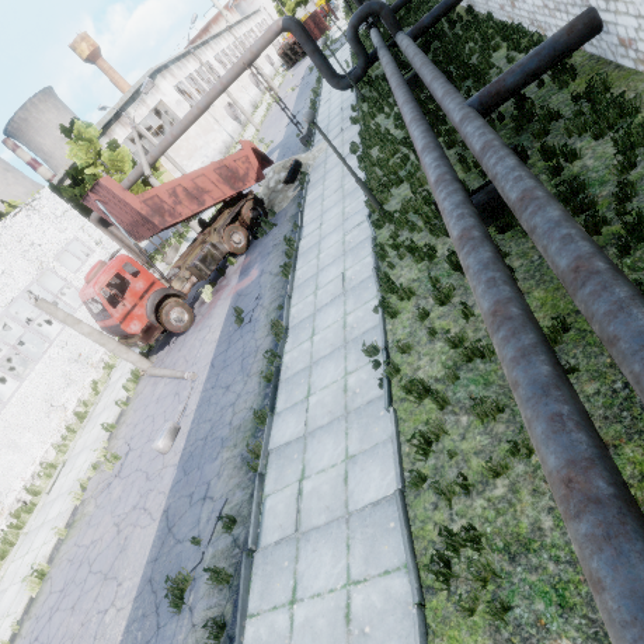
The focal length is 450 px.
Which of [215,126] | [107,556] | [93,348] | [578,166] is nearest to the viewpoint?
[578,166]

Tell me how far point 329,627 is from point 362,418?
3214mm

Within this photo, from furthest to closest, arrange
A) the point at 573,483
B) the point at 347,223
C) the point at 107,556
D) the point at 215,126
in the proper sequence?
the point at 215,126 > the point at 347,223 > the point at 107,556 > the point at 573,483

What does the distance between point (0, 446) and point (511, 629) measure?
66.3ft

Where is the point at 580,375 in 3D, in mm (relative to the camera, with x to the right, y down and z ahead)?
(3336, 696, 5667)

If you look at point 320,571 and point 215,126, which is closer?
point 320,571

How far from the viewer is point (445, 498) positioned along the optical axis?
5.56 metres

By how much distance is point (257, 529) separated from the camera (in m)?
7.84

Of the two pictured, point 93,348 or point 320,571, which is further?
point 93,348

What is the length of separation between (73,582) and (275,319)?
27.6ft

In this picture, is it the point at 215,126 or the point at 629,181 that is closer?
the point at 629,181

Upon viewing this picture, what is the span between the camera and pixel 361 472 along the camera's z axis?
7.08 meters

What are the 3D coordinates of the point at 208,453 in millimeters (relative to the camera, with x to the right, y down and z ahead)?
(-2721, 3195, 10799)

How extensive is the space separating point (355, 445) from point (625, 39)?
9562 millimetres

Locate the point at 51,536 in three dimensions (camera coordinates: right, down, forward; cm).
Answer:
(-842, 672, 1405)

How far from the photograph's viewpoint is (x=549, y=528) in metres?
4.75

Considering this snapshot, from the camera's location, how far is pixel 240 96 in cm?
6032

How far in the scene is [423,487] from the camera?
6129 mm

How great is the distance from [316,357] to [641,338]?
703 cm

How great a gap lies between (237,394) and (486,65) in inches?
507

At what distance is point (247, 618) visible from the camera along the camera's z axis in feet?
22.1

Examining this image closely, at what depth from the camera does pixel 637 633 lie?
9.20ft

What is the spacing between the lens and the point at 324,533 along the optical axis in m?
6.80
